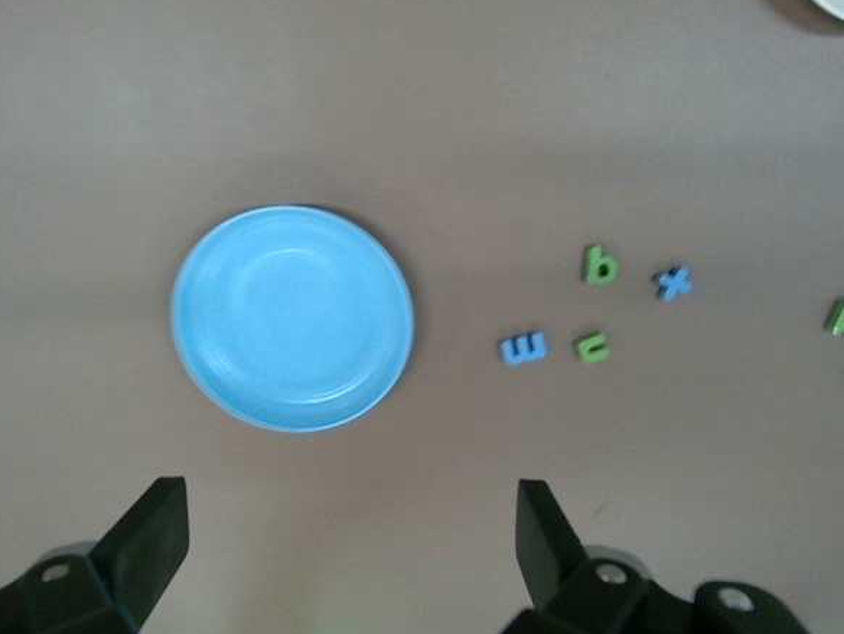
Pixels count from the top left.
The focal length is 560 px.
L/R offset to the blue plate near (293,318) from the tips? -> left by 2.8 in
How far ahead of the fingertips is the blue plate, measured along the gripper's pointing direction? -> 12.8 in
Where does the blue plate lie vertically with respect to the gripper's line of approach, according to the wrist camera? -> up by 0.7 in
